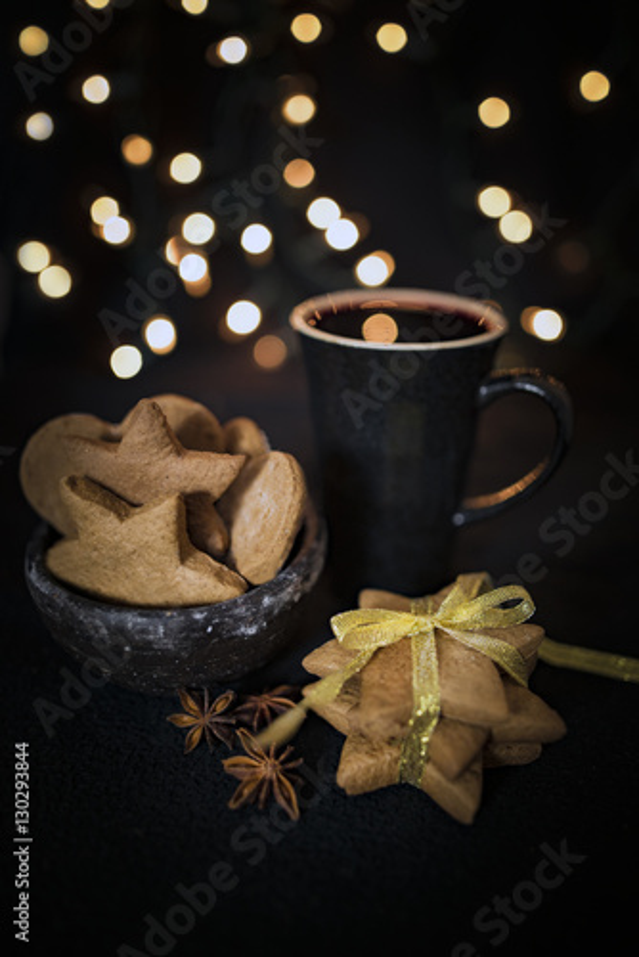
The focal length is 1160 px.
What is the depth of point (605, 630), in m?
0.48
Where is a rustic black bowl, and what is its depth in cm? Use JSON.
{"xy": [178, 630], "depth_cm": 40.1}
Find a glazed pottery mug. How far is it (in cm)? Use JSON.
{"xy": [406, 427], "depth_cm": 45.5}
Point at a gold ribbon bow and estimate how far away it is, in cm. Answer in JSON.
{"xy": [423, 655], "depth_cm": 39.7}
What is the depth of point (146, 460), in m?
0.42
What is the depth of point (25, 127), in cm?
60.9
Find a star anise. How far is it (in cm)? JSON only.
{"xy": [263, 776], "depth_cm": 40.3}
